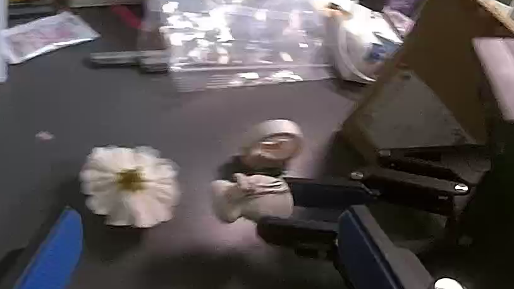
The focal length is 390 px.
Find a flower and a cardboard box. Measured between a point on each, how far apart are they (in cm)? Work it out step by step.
Flower: at (129, 186), depth ~ 21.3 cm
Cardboard box: at (424, 98), depth ~ 27.5 cm
Offset across the image ~ 22.3 cm
Depth offset = 27.5 - 21.3 = 6.2 cm
Straight-line distance = sqrt(offset across the image**2 + depth offset**2) = sqrt(22.3**2 + 6.2**2) = 23.1 cm
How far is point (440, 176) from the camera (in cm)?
19.8
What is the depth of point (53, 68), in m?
0.293
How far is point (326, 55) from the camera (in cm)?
43.3
